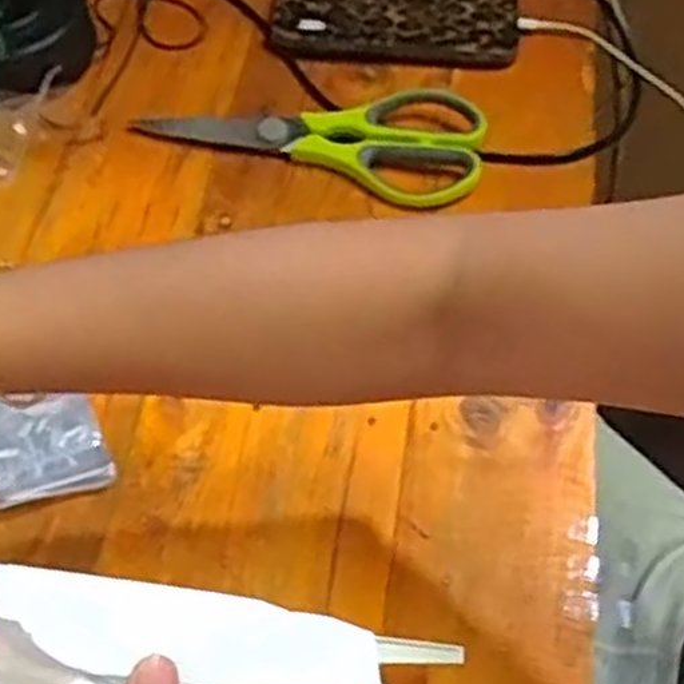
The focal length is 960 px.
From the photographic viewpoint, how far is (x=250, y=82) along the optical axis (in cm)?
61.6

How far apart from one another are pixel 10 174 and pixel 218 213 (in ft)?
0.402

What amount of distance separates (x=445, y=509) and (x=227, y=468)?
0.103m

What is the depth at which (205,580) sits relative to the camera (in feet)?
1.334

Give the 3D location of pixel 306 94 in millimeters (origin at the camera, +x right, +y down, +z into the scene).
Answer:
(-21, -144, 598)

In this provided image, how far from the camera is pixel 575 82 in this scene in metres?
0.615

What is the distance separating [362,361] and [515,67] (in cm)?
35.0

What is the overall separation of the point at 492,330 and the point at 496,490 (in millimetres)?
153

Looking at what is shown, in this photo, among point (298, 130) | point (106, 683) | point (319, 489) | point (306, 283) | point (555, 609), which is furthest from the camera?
point (298, 130)

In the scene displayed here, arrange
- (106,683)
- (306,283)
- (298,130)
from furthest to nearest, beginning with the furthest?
(298,130) > (306,283) > (106,683)

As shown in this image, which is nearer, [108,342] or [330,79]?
[108,342]

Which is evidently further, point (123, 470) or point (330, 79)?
point (330, 79)

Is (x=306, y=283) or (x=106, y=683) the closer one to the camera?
(x=106, y=683)

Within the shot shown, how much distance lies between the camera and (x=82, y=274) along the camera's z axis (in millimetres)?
329

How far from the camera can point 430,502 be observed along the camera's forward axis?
1.405ft

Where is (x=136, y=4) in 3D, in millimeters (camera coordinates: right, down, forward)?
(-132, -213, 658)

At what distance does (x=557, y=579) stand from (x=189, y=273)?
0.207 m

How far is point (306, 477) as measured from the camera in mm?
438

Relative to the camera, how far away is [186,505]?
431mm

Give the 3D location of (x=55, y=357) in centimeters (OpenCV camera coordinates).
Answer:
(-9.7, 0.6, 32.9)

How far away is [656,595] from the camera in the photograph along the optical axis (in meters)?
0.594

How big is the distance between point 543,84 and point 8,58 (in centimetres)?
31.4

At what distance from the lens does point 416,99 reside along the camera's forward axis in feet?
1.905
